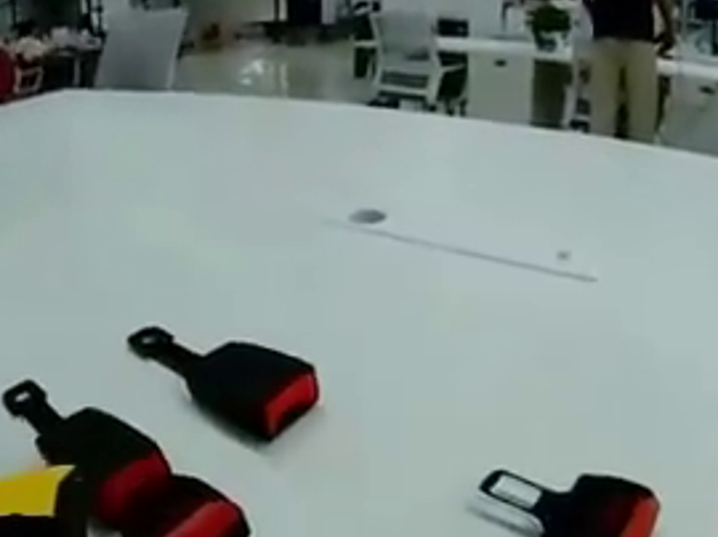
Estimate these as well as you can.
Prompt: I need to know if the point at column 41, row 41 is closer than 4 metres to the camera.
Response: No

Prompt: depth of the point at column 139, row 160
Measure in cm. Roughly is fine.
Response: 89 centimetres

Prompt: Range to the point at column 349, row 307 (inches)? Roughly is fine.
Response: 18 inches

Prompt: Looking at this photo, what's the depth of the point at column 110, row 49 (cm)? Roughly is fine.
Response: 176 centimetres

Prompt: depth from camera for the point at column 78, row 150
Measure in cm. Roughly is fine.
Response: 97 centimetres

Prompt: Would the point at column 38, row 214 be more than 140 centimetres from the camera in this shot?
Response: No

